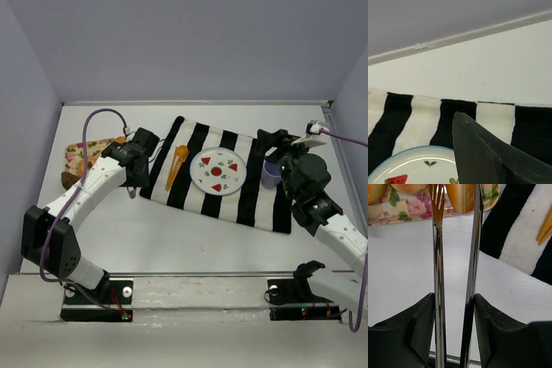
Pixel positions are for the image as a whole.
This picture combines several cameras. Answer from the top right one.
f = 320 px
**Under 1 meter from the camera, point 493,19?**
Yes.

**Which has the larger distance to the camera, point 460,18 or point 518,81?**
point 460,18

**How far back from point 488,177 is point 412,46 along the optical axis in m? A rough figure will do. Just the number.**
0.59

**Depth of point 523,16 from the viewer in m? A rough figure will do. Just the number.**
0.64

**How far from the camera would you say point 467,42 is in m? A rough figure will do. Just the number.**
0.63

**How far off is point 493,19 from point 460,18 in m? A rough figure will do. Just the number.**
0.06

